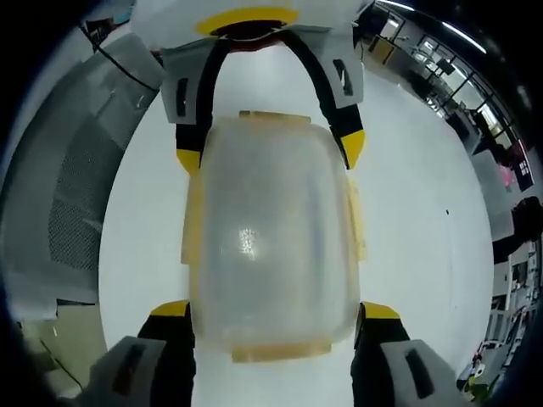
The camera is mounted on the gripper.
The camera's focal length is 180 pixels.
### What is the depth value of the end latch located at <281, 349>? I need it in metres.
0.104

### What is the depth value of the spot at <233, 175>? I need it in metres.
0.146

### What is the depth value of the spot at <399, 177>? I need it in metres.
0.236

